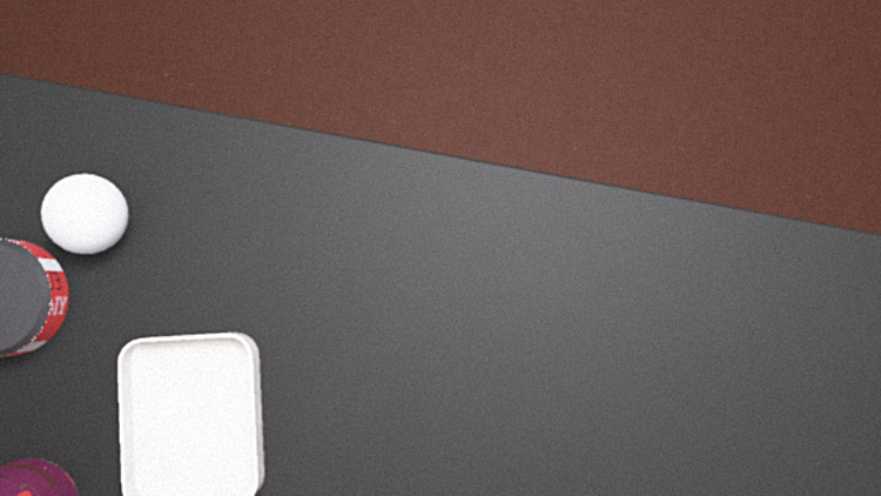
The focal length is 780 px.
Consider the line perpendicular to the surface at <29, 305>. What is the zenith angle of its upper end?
Around 0°.

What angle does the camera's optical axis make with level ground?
Around 87°.

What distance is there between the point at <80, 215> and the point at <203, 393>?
Around 6.1 inches.

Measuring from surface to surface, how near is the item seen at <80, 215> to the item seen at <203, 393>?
Around 2.7 inches.

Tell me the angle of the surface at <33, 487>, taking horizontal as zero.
Around 90°.

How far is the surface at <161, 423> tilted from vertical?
Around 90°.

